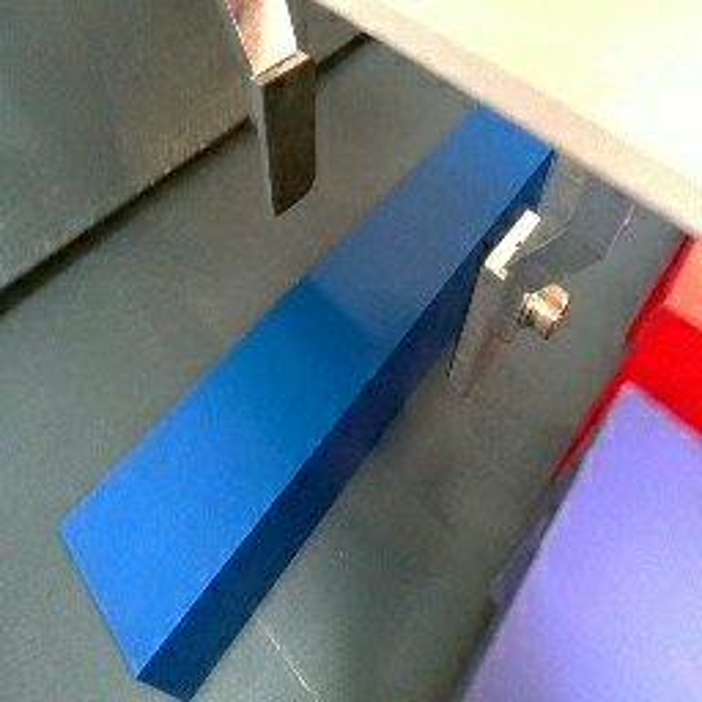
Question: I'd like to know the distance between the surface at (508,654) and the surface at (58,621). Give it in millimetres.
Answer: 131 mm

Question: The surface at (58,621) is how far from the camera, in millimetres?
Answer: 129 mm

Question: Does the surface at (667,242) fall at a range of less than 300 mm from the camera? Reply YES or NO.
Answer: YES

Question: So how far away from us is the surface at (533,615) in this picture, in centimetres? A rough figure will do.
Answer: 7 cm

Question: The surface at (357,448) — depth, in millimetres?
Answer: 141 mm

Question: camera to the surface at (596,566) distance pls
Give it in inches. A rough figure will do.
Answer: 3 in

